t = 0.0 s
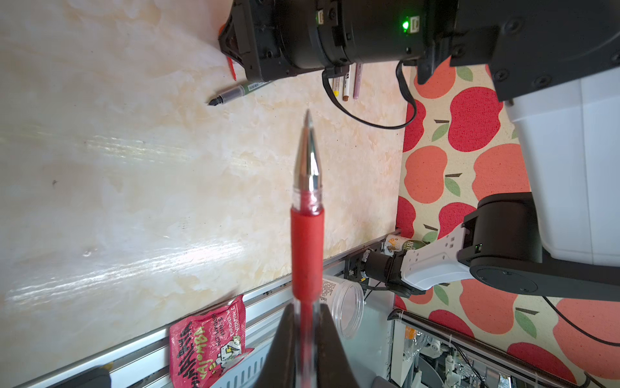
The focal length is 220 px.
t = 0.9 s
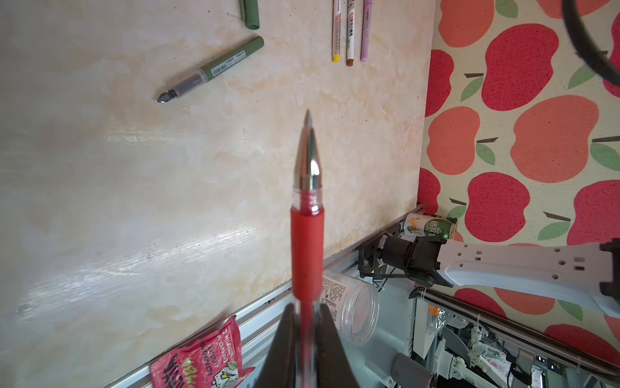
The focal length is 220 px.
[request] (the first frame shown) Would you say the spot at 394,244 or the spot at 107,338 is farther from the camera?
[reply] the spot at 394,244
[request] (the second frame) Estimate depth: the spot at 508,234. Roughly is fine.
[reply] 60 centimeters
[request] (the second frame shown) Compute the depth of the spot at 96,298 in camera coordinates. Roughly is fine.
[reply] 17 centimeters
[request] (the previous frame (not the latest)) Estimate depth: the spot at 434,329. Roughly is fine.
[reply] 72 centimeters
